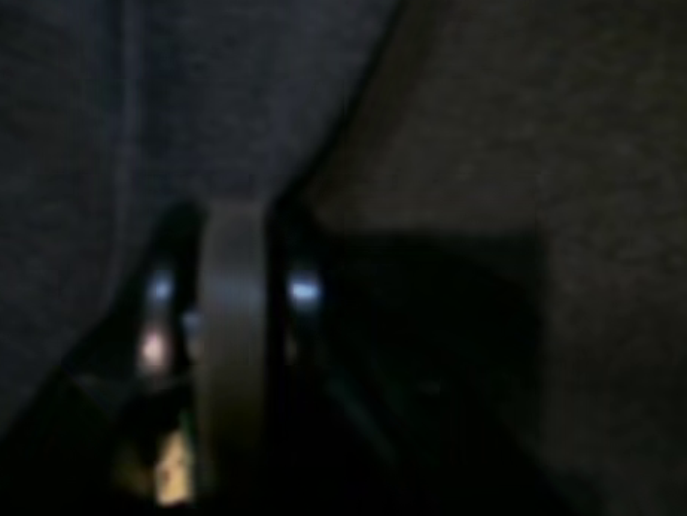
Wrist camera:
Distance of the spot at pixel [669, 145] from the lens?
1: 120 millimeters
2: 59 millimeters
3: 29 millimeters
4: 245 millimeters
1
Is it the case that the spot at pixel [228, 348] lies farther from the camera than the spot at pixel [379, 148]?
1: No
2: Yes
1
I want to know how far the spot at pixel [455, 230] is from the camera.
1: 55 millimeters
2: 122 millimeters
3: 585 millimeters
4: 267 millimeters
2
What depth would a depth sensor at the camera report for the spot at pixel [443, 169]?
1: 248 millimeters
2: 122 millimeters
2
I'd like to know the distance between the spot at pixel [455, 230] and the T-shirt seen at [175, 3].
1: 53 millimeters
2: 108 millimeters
1
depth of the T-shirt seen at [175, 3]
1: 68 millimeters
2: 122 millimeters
2
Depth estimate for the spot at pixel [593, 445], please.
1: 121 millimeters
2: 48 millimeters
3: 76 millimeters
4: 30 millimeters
1
